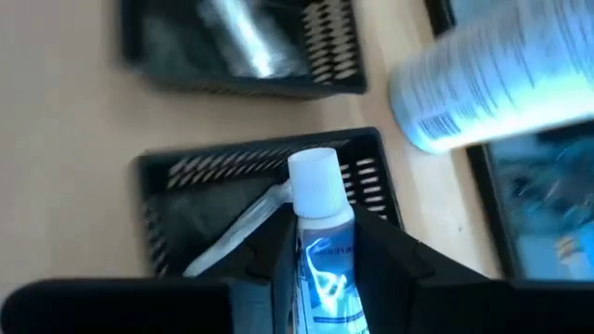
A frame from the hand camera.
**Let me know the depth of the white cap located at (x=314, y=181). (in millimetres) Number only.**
88

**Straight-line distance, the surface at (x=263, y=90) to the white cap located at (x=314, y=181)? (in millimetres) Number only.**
126

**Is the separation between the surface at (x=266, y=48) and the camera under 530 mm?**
Yes

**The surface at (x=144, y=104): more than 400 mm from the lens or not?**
No

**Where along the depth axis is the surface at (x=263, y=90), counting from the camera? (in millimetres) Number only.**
199

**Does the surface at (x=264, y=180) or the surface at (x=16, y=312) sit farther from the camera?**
surface at (x=264, y=180)

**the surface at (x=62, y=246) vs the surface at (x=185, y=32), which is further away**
surface at (x=185, y=32)

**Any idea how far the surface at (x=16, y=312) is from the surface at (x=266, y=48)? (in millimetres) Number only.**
213

